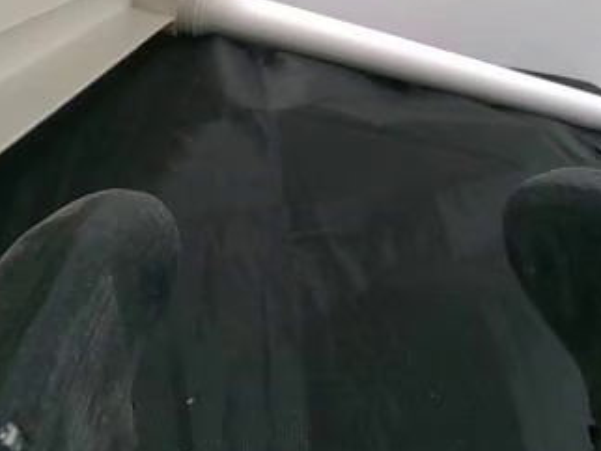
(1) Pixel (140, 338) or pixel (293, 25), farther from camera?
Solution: pixel (293, 25)
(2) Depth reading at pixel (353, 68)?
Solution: approximately 59.6 cm
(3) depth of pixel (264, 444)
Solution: approximately 21.0 cm
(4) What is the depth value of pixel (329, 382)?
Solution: approximately 23.5 cm
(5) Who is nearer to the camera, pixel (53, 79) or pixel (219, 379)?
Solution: pixel (219, 379)
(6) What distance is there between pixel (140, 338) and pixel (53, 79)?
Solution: approximately 33.0 cm
